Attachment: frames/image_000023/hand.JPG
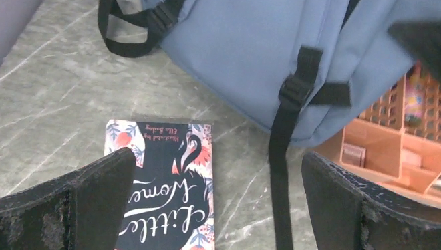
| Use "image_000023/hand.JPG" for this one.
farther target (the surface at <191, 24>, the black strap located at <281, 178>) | The black strap located at <281, 178> |
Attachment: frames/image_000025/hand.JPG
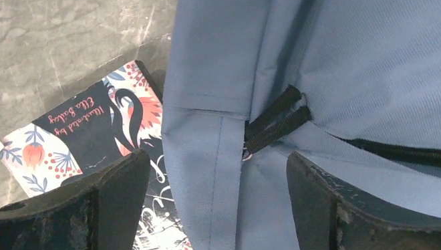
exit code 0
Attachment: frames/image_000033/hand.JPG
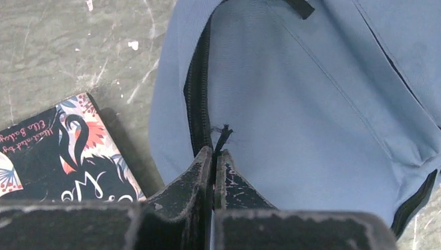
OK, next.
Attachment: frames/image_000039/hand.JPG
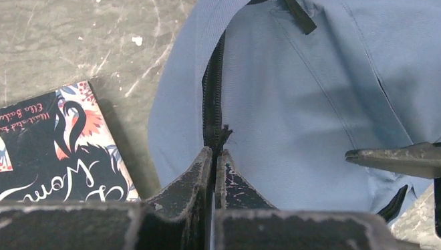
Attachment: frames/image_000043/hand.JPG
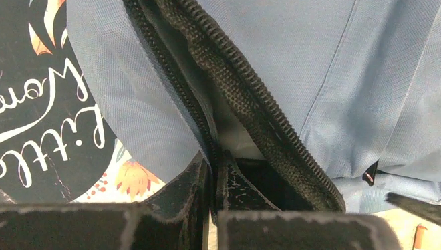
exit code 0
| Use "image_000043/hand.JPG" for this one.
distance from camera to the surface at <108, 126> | 19.8 centimeters |
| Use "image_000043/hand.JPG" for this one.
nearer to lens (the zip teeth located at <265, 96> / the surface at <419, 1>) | The zip teeth located at <265, 96> |
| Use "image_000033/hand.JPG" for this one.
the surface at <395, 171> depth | 29.5 centimeters |
